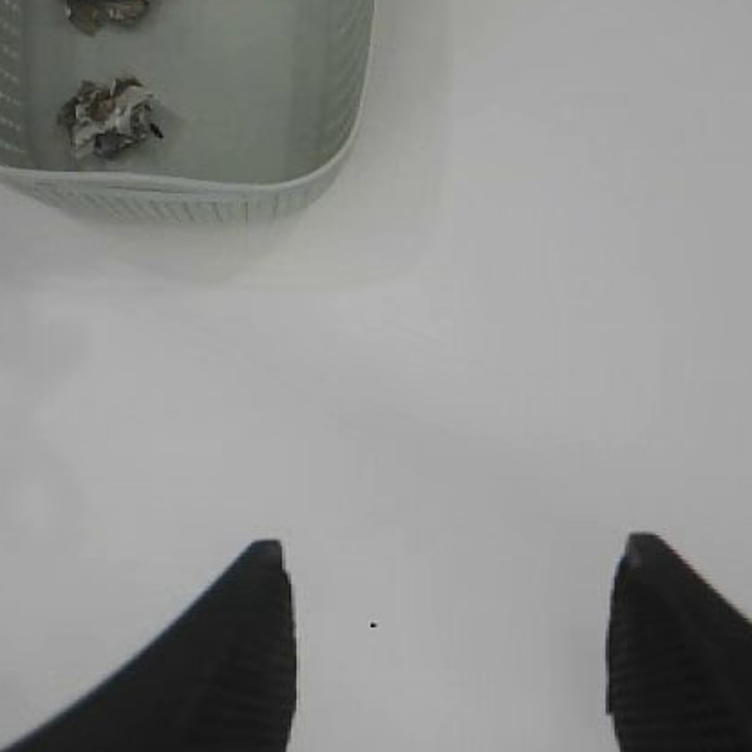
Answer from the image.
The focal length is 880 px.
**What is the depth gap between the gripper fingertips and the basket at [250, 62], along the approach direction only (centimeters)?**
approximately 33.0 centimeters

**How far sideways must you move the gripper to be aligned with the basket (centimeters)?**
8.4 centimeters to the left

